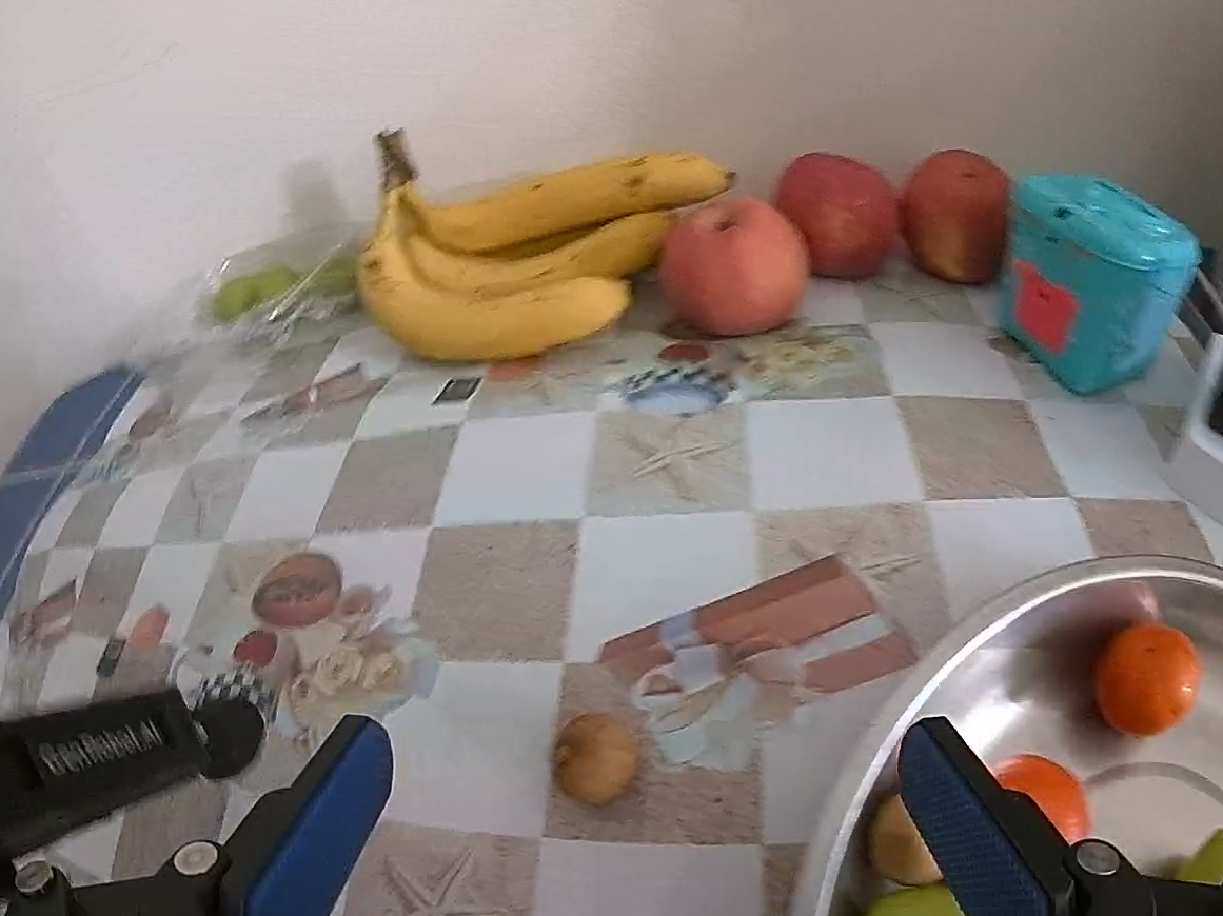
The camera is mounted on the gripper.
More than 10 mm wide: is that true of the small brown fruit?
Yes
